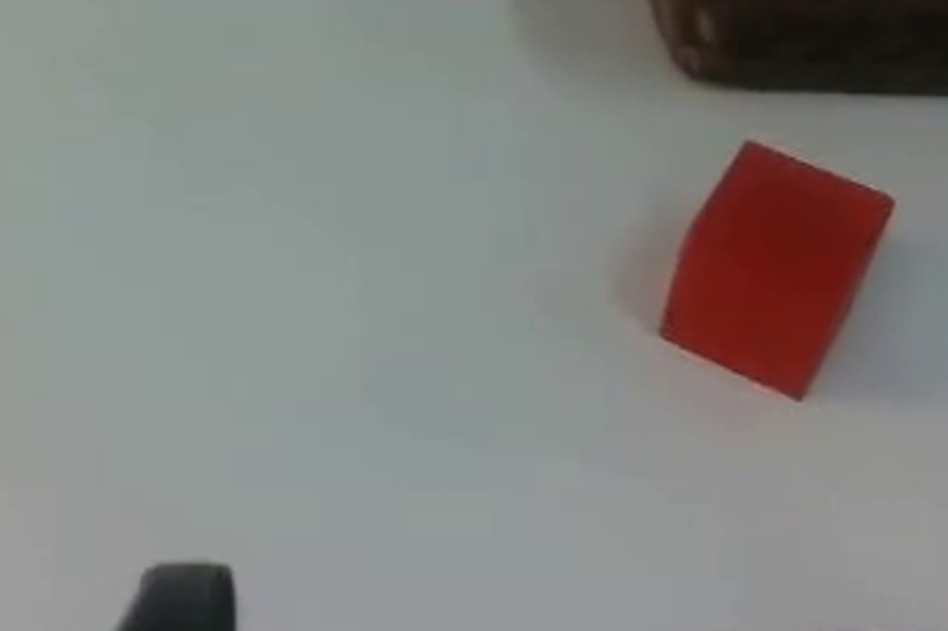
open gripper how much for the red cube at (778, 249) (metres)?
Roughly 0.050 metres.
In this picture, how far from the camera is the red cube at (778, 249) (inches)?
Roughly 19.7 inches.
